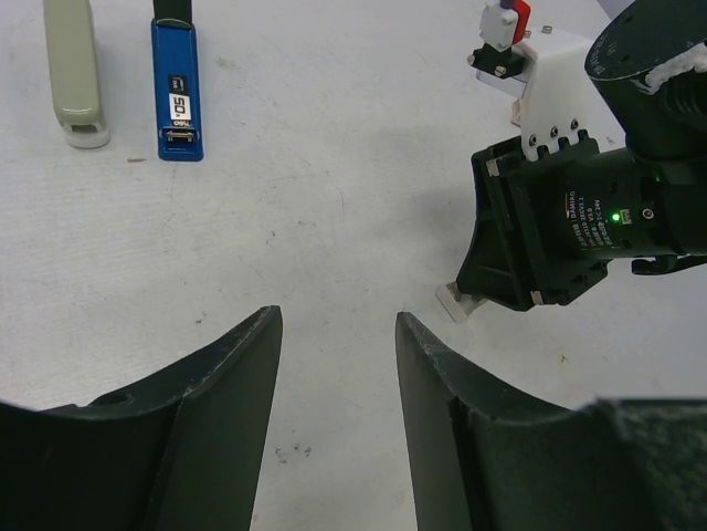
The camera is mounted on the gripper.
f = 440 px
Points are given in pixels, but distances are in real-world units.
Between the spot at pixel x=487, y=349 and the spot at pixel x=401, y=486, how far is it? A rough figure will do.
13 centimetres
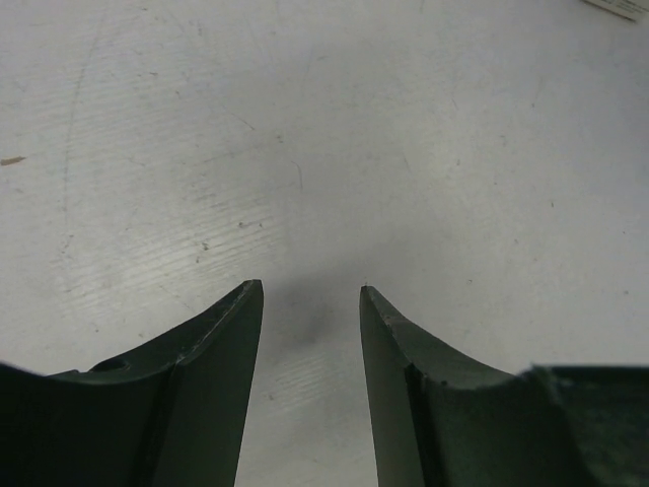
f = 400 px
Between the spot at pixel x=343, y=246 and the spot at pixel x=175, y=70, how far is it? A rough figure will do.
14 centimetres
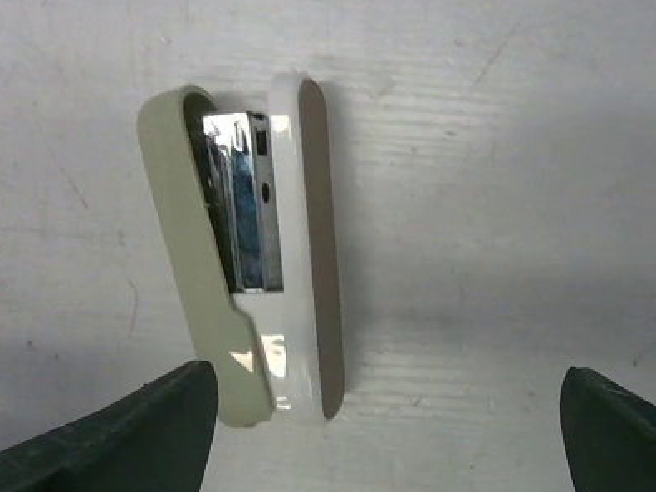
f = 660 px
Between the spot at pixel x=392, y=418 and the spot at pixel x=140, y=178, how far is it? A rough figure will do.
12 centimetres
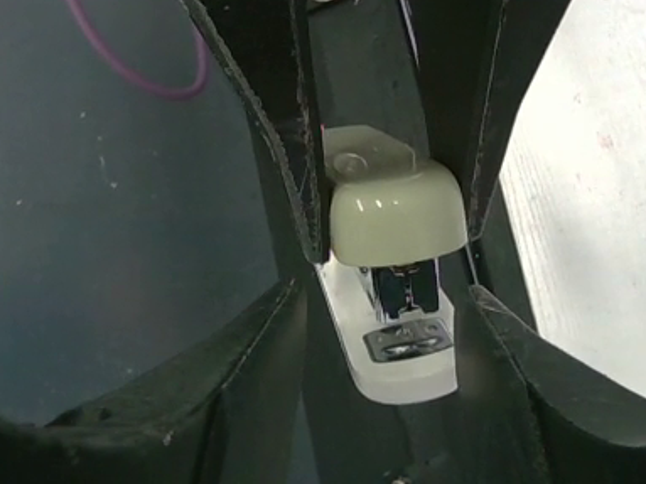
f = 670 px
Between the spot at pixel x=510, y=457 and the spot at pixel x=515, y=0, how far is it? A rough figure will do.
7 centimetres
